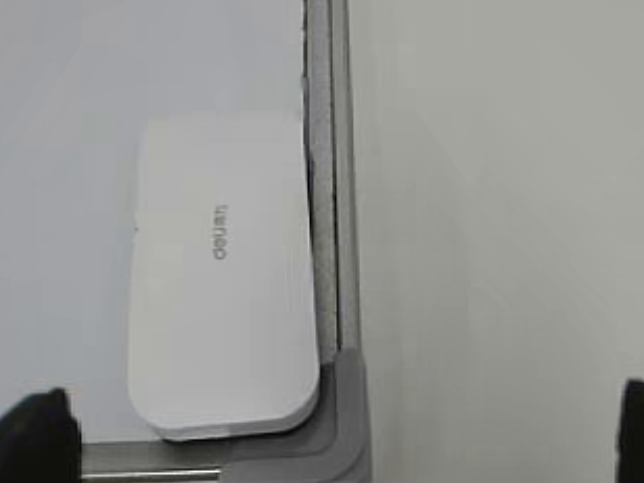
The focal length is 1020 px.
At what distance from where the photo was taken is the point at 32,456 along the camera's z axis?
4.01 inches

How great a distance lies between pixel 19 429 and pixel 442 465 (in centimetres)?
21.1

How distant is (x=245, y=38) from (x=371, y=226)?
10.3 cm

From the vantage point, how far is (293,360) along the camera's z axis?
291 mm

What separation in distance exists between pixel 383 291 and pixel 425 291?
0.014m

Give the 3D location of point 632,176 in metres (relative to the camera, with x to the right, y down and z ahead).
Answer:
(0.108, -0.023, 0.355)

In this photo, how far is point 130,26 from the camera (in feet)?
1.357

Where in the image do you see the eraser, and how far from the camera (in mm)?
[222,279], 311 mm

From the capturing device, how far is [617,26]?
0.397 meters

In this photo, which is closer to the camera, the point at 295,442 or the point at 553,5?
the point at 295,442

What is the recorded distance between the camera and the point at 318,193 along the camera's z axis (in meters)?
0.355

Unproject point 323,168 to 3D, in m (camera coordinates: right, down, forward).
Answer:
(0.000, -0.026, 0.363)

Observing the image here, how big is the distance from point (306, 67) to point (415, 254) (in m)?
0.096

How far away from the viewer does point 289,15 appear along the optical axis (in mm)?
410

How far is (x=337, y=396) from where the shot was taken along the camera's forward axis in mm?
301

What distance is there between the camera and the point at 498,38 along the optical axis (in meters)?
0.399

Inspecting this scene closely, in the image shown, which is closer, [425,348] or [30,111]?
[425,348]
